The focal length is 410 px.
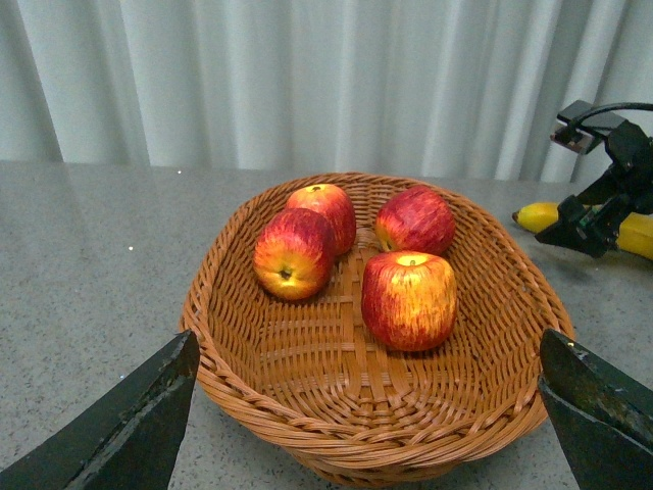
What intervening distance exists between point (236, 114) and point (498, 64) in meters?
0.404

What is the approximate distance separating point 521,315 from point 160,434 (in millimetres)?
246

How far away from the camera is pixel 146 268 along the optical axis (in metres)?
0.404

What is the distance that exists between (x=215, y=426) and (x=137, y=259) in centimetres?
23.4

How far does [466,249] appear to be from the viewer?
368 millimetres

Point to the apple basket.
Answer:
(307,408)

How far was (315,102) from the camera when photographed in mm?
644

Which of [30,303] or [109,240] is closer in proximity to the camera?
[30,303]

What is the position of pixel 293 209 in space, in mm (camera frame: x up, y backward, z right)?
(35, -345, -28)

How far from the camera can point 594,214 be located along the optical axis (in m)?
0.378

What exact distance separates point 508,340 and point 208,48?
0.588 metres

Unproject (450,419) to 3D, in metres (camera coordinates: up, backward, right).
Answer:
(-0.100, -0.241, 0.074)

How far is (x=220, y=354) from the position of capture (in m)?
0.217

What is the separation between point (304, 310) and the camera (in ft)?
1.092

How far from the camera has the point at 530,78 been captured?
0.580 meters

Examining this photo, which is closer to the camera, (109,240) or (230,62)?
(109,240)

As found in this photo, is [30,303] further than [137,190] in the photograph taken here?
No

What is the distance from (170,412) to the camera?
0.276 ft
